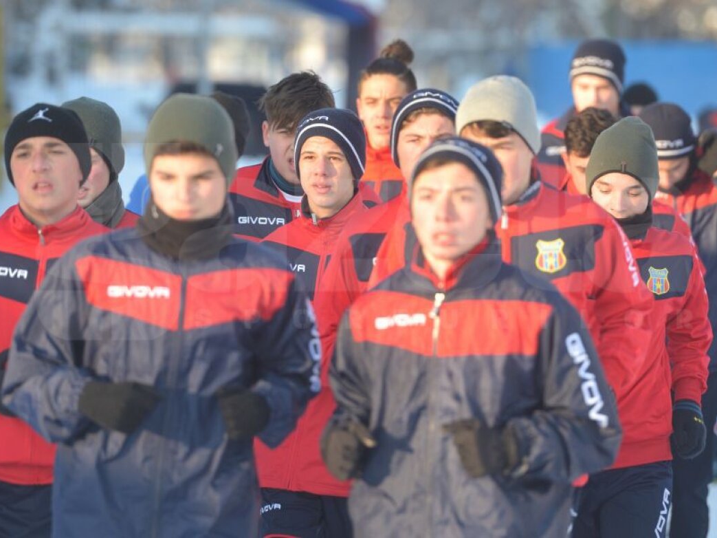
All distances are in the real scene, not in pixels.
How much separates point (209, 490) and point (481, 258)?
3.13ft

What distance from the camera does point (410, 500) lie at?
702cm

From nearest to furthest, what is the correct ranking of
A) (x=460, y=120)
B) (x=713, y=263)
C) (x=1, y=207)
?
(x=460, y=120)
(x=713, y=263)
(x=1, y=207)

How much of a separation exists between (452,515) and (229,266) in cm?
97

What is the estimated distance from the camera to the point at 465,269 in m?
7.14

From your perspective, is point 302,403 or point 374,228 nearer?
point 302,403

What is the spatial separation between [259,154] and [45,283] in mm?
20311

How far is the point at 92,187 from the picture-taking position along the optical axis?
10.7m

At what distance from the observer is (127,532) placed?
7.15m

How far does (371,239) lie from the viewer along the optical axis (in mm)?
9289

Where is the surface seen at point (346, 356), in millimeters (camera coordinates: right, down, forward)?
(-32, 236, 7274)

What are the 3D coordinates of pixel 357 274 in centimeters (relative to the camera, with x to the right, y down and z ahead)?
(0, 2, 914)

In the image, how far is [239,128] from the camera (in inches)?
528

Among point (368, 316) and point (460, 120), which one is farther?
point (460, 120)

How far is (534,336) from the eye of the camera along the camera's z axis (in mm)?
7019

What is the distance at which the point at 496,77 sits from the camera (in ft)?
29.1

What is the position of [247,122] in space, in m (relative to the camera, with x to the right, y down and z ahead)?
(-0.56, -0.74, 13.63)

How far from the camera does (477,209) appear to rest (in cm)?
714

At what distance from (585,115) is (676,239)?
1439mm

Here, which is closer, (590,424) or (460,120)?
(590,424)

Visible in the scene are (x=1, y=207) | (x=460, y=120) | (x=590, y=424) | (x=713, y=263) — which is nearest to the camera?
(x=590, y=424)

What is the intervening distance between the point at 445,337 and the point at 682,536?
196 inches

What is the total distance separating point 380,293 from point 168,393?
2.16 ft
